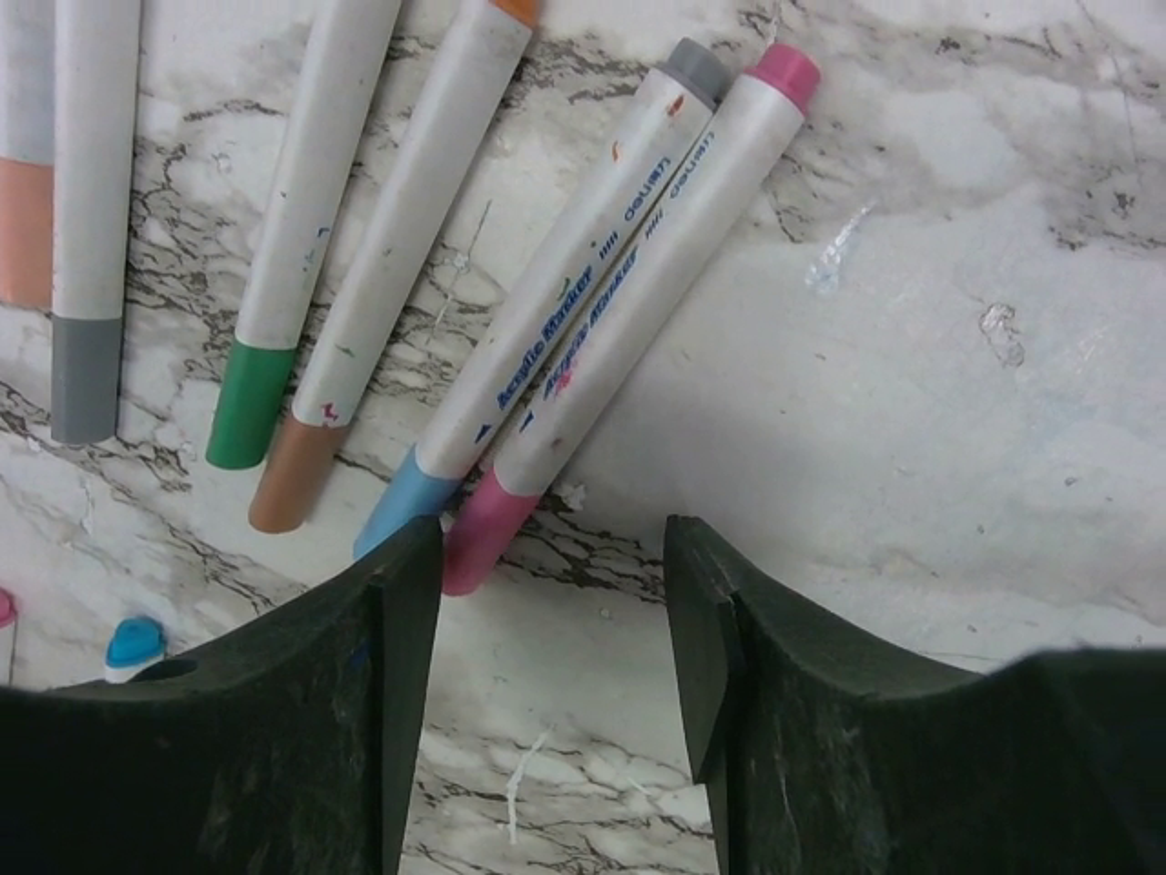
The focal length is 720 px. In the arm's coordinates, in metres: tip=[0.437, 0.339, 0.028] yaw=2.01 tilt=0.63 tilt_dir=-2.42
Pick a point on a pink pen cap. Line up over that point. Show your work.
Pink pen cap: at (492, 518)
Spot straight below the gripper: (560, 516)
Offset right in the image ~ -0.012 m
Offset up in the image ~ 0.002 m
Image right, in the arm's axes = (cos(yaw), sin(yaw)) = (cos(2.01), sin(2.01)) = (-0.425, 0.905)
Image up, in the arm's axes = (-sin(yaw), cos(yaw)) = (-0.905, -0.425)
Move = offset right * image right + offset up * image up = -0.012 * (-0.425, 0.905) + 0.002 * (-0.905, -0.425) = (0.003, -0.012) m
Goal = tip + move = (0.437, 0.339) + (0.003, -0.012) = (0.440, 0.327) m
Length of the move = sqrt(0.003**2 + (-0.012)**2) = 0.012 m
Lined up already (within 0.02 m)? 0.012 < 0.02, so yes
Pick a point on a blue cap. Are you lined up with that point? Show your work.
Blue cap: at (139, 638)
Spot straight below the gripper: (560, 516)
Offset right in the image ~ -0.109 m
Offset up in the image ~ -0.039 m
Image right, in the arm's axes = (cos(yaw), sin(yaw)) = (cos(2.01), sin(2.01)) = (-0.425, 0.905)
Image up, in the arm's axes = (-sin(yaw), cos(yaw)) = (-0.905, -0.425)
Move = offset right * image right + offset up * image up = -0.109 * (-0.425, 0.905) + (-0.039) * (-0.905, -0.425) = (0.082, -0.082) m
Goal = tip + move = (0.437, 0.339) + (0.082, -0.082) = (0.519, 0.257) m
Length of the move = sqrt(0.082**2 + (-0.082)**2) = 0.116 m
Lined up (within 0.02 m)? 0.116 >= 0.02, so no
